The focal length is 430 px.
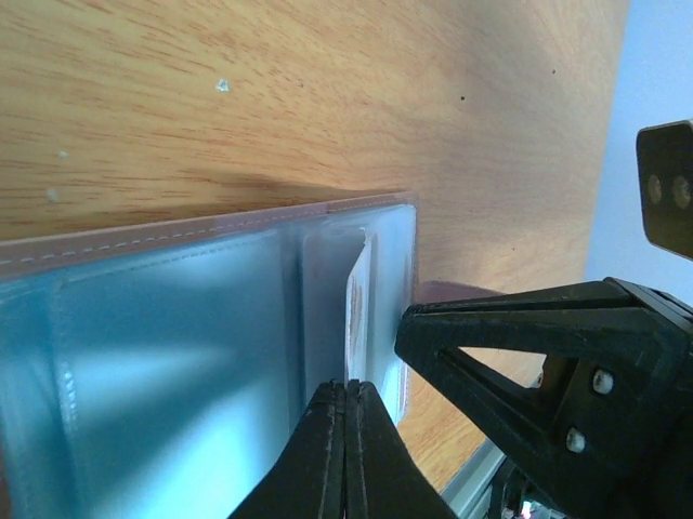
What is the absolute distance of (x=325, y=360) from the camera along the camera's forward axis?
13.0cm

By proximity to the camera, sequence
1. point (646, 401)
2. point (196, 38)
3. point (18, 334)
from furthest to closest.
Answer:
point (646, 401), point (196, 38), point (18, 334)

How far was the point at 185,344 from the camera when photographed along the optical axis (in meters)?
0.09

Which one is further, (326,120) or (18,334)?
(326,120)

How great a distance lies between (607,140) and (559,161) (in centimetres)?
31.7

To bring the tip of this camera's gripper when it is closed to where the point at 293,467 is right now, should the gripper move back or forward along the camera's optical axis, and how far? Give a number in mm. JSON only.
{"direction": "back", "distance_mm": 35}

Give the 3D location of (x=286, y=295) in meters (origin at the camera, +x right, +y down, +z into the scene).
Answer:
(-0.015, 0.011, 0.116)

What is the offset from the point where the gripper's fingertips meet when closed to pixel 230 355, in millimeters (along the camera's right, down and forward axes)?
(-28, -10, 8)

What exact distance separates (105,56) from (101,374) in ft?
0.19

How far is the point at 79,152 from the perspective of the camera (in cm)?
7.6

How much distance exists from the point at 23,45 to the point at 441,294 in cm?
15.6

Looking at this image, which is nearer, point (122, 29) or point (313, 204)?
point (122, 29)

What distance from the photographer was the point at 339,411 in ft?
0.27

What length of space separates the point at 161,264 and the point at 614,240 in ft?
2.27

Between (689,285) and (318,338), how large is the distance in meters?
0.66

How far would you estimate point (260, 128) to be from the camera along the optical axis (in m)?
0.11

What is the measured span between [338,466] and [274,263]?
57 mm

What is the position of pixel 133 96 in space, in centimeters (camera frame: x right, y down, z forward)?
(-4.1, -3.1, 8.2)

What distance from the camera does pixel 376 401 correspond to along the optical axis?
8.2 cm

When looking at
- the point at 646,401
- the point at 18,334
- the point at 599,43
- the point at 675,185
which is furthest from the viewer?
the point at 599,43

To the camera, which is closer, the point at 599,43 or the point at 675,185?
the point at 675,185

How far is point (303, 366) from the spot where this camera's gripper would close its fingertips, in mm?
34

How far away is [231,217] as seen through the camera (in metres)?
0.10

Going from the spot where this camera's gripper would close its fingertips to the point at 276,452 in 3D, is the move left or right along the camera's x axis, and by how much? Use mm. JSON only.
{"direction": "left", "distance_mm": 20}

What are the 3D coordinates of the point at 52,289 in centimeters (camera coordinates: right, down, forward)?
(-4.9, 0.6, 7.1)

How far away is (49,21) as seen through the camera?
7.0cm

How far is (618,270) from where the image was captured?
2.039 feet
